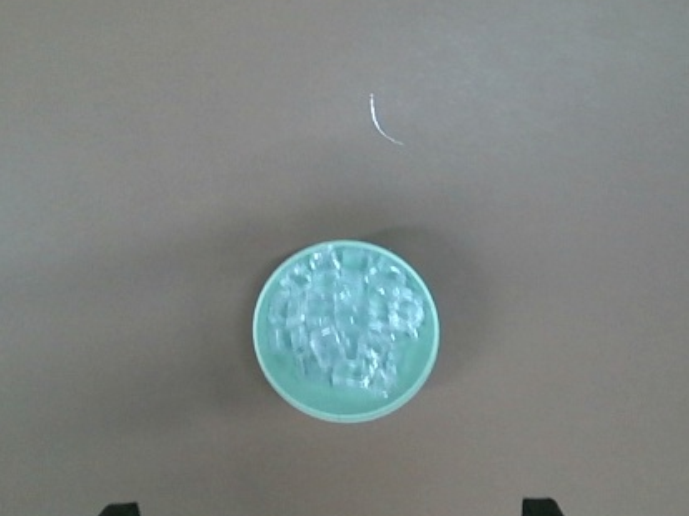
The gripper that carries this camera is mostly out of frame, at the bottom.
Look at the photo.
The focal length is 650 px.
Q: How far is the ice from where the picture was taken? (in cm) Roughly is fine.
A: 48 centimetres
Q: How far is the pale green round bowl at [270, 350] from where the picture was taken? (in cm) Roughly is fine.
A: 48 centimetres
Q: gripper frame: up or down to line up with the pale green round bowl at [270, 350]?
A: down
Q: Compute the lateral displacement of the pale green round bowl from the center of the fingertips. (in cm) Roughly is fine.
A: left: 6 centimetres
